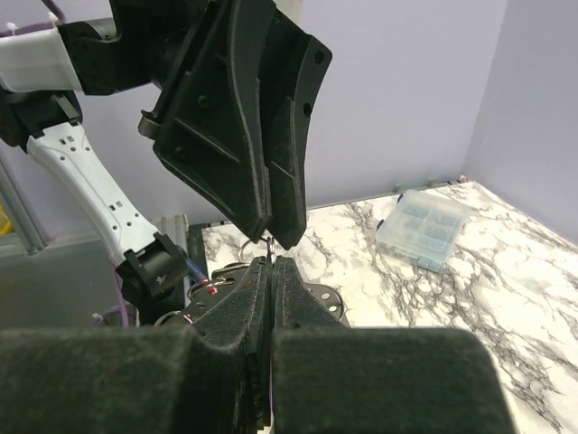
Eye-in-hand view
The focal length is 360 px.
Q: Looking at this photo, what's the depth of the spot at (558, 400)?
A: From where the picture was taken, the spot at (558, 400) is about 44.9 cm away.
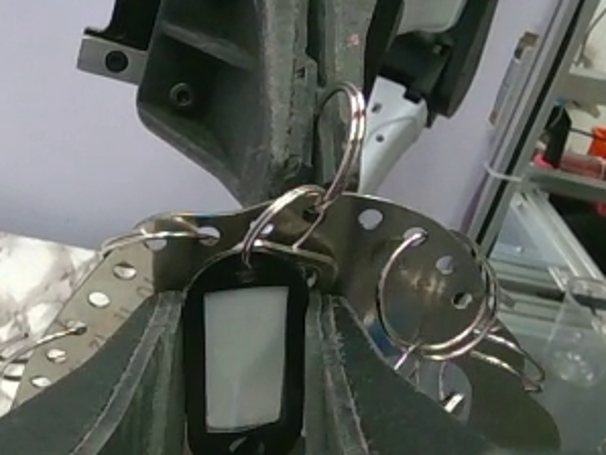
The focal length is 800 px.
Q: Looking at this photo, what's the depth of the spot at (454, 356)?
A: From where the picture was taken, the spot at (454, 356) is about 15.0 cm away.
